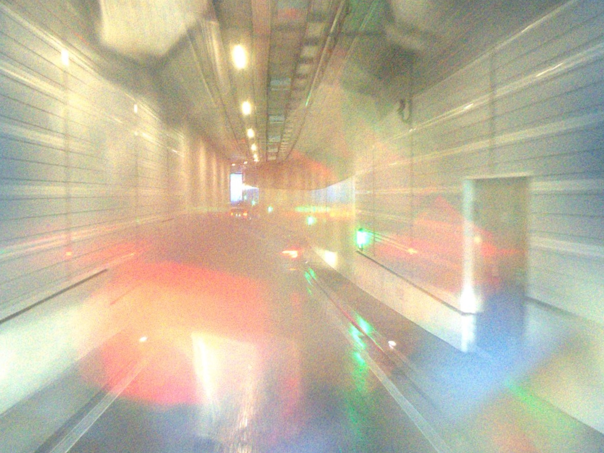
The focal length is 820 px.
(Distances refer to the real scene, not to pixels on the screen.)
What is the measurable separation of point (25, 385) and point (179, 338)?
4737 millimetres

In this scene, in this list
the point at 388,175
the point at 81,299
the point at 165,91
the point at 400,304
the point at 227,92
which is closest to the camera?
the point at 81,299

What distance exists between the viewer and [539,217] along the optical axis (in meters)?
8.01

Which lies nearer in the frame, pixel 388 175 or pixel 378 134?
pixel 388 175

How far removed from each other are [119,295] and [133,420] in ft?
18.6

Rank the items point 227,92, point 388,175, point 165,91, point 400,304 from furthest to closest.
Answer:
point 227,92
point 165,91
point 388,175
point 400,304

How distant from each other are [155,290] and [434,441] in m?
10.7

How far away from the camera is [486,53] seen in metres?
9.76

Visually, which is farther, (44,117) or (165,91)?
(165,91)

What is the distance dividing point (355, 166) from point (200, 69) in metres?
7.24

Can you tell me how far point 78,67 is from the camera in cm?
961

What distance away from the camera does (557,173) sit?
7518 mm

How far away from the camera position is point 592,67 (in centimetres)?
670

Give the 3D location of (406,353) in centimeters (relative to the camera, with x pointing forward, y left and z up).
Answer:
(1113, -143, -165)

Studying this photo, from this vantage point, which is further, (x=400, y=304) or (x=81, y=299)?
(x=400, y=304)

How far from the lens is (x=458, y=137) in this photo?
11.2 metres

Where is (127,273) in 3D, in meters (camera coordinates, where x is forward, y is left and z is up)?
(12.96, 2.78, -0.71)

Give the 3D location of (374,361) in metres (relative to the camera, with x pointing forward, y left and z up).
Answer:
(10.48, -0.94, -1.65)

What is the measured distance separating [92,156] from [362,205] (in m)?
12.4

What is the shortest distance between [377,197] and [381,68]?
3080 millimetres

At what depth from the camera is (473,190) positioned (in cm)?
1076

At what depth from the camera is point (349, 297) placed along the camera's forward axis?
65.2 ft

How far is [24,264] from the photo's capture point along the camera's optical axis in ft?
24.1
